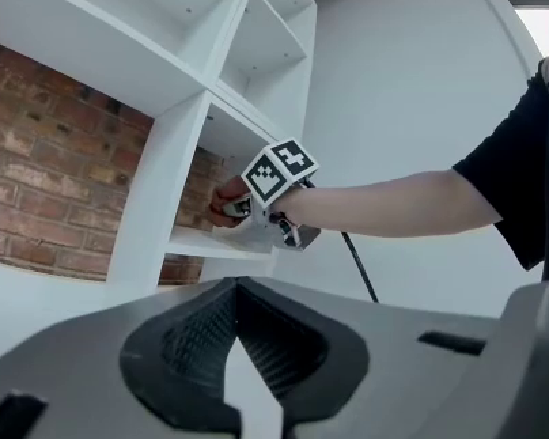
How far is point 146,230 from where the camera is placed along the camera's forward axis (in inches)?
11.59

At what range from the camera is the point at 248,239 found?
0.530 metres

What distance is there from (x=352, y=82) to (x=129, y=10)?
2.944ft

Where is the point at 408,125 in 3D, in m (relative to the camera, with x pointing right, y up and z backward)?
(0.500, 0.313, -0.655)

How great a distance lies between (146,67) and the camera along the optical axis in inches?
8.62

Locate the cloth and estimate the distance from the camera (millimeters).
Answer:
(227, 203), 393 millimeters

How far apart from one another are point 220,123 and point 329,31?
110.7 cm

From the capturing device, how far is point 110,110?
36.5 centimetres

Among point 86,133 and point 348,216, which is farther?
point 86,133

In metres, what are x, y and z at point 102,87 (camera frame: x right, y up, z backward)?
(-0.356, 0.268, -0.277)

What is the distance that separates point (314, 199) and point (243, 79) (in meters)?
0.597

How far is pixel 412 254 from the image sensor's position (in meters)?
0.618

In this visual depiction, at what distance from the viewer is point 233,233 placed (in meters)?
0.565

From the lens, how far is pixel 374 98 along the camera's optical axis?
2.403 feet

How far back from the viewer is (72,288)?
0.328m

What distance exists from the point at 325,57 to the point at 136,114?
0.983m

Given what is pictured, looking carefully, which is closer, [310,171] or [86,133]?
[310,171]

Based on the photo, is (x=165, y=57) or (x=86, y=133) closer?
(x=165, y=57)
